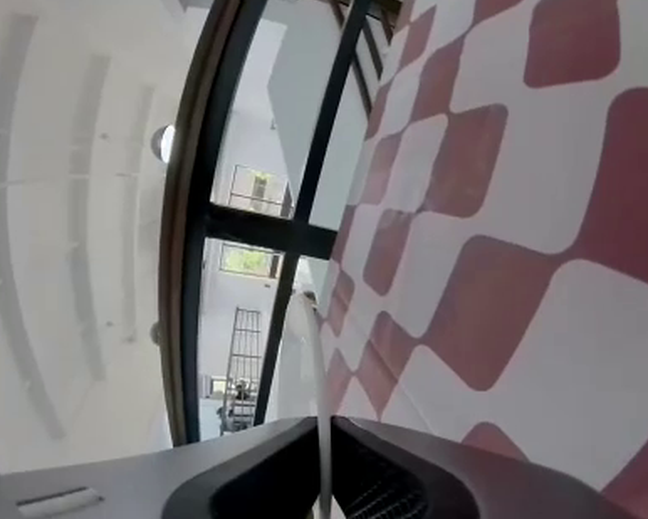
the point at x=200, y=163 distance from viewpoint:
0.386 metres
3D distance between the point at x=522, y=192 and the point at x=450, y=150:
0.081 metres
the point at x=385, y=286 depth value:
0.240 metres
less depth (the point at x=529, y=146 vs the point at x=450, y=150):
the point at x=529, y=146
the point at x=445, y=135 range from camera:
0.191 metres
camera range to the point at x=193, y=165:
0.380 metres
the point at x=522, y=192 depth estimate:
0.119 metres
